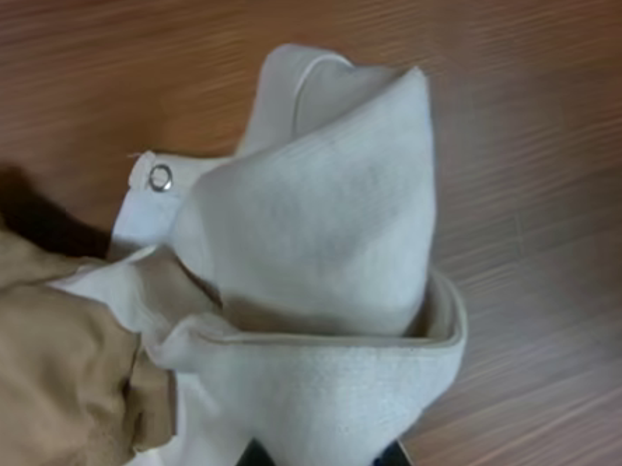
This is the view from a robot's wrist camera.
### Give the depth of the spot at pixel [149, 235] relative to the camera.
Approx. 16.3 centimetres

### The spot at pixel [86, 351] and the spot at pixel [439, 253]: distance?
Approx. 14.1 centimetres

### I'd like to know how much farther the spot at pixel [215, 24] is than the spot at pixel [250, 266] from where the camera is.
Approx. 6.7 centimetres

